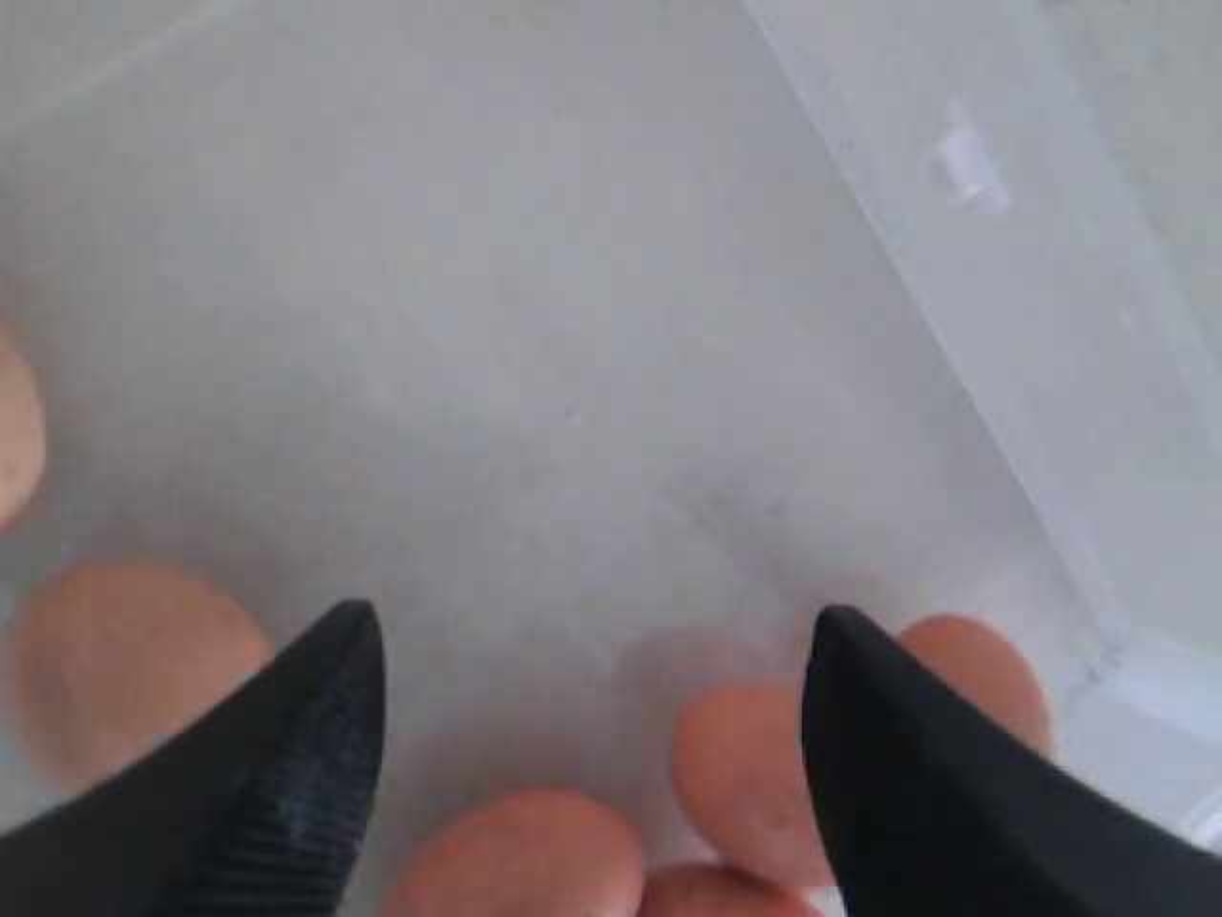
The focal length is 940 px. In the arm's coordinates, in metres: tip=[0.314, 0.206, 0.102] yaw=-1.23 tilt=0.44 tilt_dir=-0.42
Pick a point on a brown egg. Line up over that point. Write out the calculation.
Brown egg: at (541, 851)
Where the gripper would land: (456, 531)
Gap right in the picture ≈ 0.013 m
Gap up in the picture ≈ -0.060 m
Picture right, in the arm's axes = (cos(yaw), sin(yaw)) = (cos(-1.23), sin(-1.23)) = (0.334, -0.942)
Picture up, in the arm's axes = (-sin(yaw), cos(yaw)) = (0.942, 0.334)
Move = gap right × picture right + gap up × picture up = 0.013 × (0.334, -0.942) + (-0.060) × (0.942, 0.334) = (-0.052, -0.032) m
Goal = tip + move = (0.314, 0.206) + (-0.052, -0.032) = (0.262, 0.174) m
Length of the move = √((-0.052)² + (-0.032)²) = 0.061 m
Lined up to begin with (within 0.02 m)? 0.061 ≥ 0.02, so no
